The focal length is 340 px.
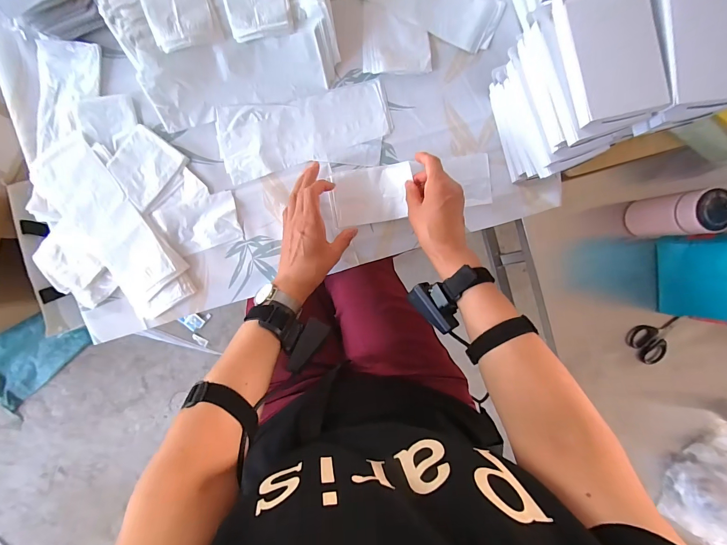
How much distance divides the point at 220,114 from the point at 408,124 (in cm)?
28.7

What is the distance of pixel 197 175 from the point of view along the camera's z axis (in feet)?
1.677

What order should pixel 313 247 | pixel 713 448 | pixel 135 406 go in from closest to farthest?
pixel 313 247
pixel 713 448
pixel 135 406

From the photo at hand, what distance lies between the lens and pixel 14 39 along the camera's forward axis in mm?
490

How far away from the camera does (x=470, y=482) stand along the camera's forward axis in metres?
0.253

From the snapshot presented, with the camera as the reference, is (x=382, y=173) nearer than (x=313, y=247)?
No

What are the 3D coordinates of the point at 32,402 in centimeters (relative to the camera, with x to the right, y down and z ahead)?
(-104.1, 41.1, 105.9)

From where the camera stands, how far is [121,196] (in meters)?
0.499

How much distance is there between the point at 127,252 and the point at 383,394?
0.428m

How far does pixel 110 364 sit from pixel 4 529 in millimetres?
667

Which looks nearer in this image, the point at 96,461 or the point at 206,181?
the point at 206,181

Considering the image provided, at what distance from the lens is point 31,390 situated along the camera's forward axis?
1.057 m

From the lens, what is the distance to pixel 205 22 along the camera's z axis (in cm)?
44.1

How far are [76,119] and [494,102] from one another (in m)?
0.624

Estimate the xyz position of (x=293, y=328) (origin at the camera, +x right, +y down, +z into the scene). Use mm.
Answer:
(-88, 71, 422)

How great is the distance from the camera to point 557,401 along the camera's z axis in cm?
32.1

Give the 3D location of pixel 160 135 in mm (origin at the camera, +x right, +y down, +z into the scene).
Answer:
(-305, -207, 506)

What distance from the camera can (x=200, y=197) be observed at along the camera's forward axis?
0.511m

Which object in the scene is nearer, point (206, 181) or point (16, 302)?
point (206, 181)

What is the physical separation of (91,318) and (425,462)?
1.733ft

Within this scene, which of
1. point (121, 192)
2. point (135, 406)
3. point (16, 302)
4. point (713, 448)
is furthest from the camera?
point (135, 406)

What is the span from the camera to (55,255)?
49.8cm

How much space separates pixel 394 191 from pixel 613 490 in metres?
0.413
